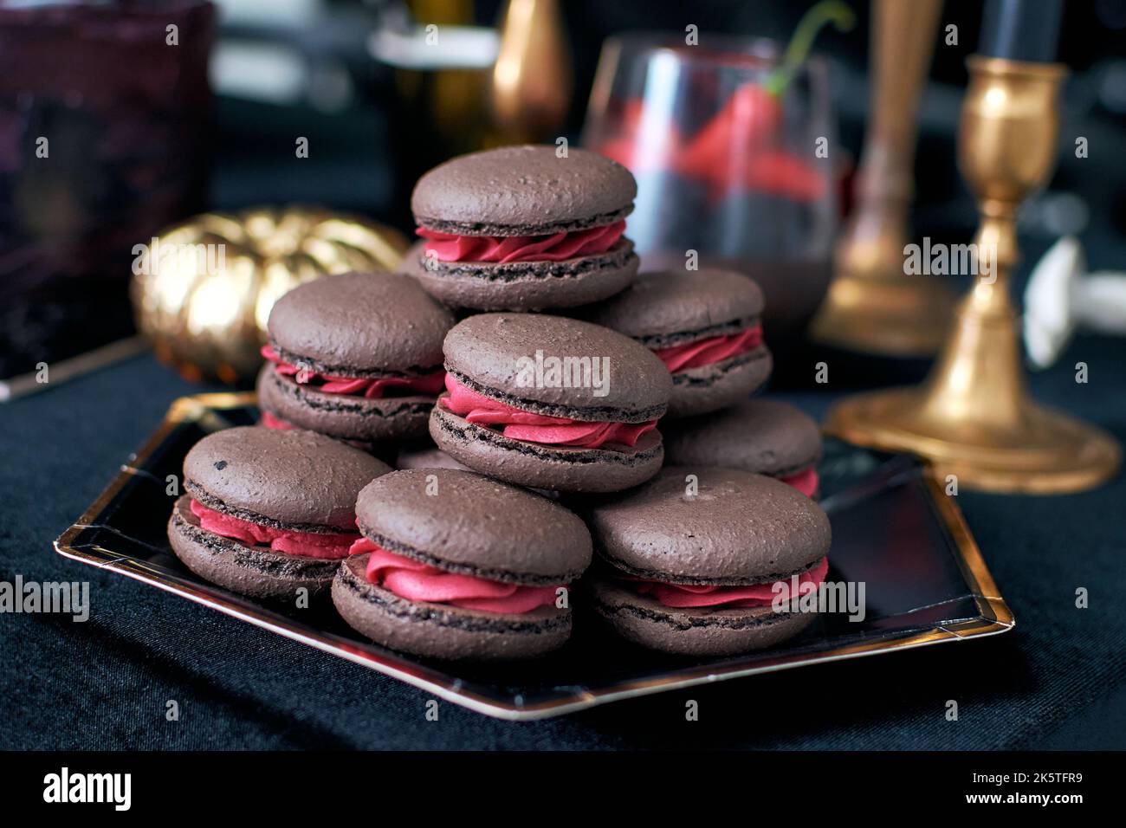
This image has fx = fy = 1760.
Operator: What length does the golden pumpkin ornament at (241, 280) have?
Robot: ~77 mm.
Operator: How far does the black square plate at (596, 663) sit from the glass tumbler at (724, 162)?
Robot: ~180 mm.
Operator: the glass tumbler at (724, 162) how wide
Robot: ~89 mm.
